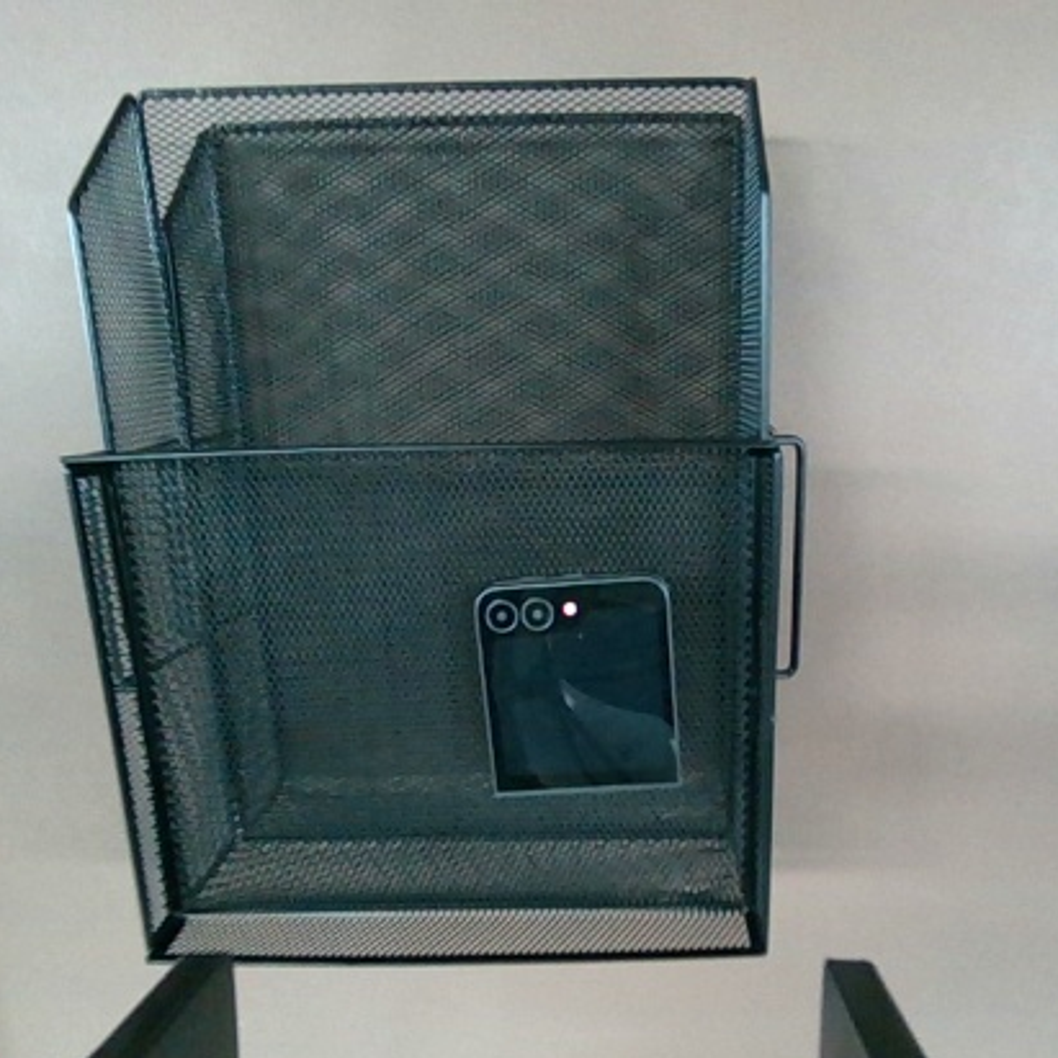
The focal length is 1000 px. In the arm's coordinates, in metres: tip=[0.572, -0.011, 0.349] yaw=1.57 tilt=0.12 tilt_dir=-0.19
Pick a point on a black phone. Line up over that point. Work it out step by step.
Black phone: at (572, 649)
Where the gripper would land: (580, 649)
Gap right in the image ≈ -0.003 m
Gap up in the image ≈ 0.000 m
Image right, in the arm's axes = (cos(yaw), sin(yaw)) = (cos(1.57), sin(1.57)) = (0.001, 1.000)
Image up, in the arm's axes = (-sin(yaw), cos(yaw)) = (-1.000, 0.001)
Move = gap right × image right + gap up × image up = -0.003 × (0.001, 1.000) + 0.000 × (-1.000, 0.001) = (0.000, -0.003) m
Target = tip + move = (0.572, -0.011) + (0.000, -0.003) = (0.572, -0.014) m
Length of the move = √(0.000² + (-0.003)²) = 0.003 m
Lined up before the move (within 0.02 m)? 0.003 < 0.02, so yes
